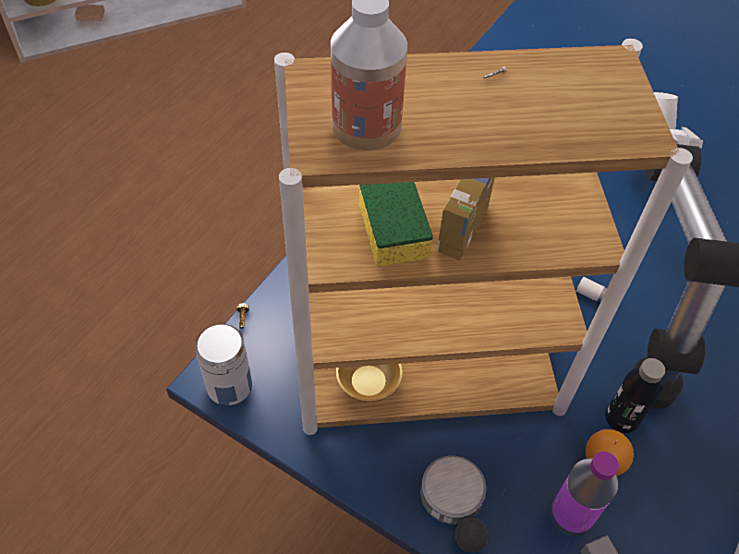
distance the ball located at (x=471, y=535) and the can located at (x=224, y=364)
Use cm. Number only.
39
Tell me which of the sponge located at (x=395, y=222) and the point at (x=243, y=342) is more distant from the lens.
point at (x=243, y=342)
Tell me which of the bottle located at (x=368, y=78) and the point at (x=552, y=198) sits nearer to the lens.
bottle located at (x=368, y=78)
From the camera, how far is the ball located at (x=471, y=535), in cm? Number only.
102
